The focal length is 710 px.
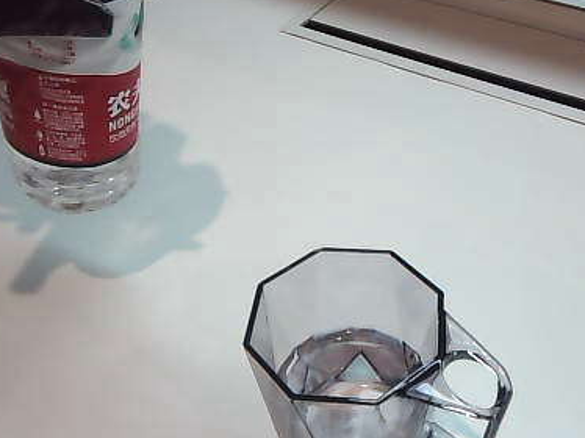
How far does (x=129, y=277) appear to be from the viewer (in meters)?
0.442

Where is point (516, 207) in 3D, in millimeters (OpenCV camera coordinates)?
(147, -8, 460)

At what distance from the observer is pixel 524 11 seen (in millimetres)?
641

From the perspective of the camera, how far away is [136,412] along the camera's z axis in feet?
1.215

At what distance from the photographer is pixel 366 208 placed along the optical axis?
471mm

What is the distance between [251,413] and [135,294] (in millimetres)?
113

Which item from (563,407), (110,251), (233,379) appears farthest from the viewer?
(110,251)

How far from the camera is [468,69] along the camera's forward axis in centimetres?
58.3

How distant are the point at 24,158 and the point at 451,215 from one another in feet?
0.840

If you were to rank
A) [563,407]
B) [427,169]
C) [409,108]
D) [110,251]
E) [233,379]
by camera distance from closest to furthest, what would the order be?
1. [563,407]
2. [233,379]
3. [110,251]
4. [427,169]
5. [409,108]

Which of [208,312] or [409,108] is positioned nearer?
[208,312]

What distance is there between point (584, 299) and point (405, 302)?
0.510 ft

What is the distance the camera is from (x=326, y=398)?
25.9cm

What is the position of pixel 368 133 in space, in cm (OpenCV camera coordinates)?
(5.6, -6.3, 53.0)

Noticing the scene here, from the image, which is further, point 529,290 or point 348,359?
point 529,290

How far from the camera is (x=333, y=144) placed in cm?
52.4

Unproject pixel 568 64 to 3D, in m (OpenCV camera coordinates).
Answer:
(0.224, -0.125, 0.576)

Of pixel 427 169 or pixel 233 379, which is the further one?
pixel 427 169

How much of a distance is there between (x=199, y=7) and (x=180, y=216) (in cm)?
29.1

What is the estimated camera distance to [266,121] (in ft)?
1.810

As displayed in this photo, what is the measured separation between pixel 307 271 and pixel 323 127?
10.20 inches

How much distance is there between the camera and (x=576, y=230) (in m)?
0.440

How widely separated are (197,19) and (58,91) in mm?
376
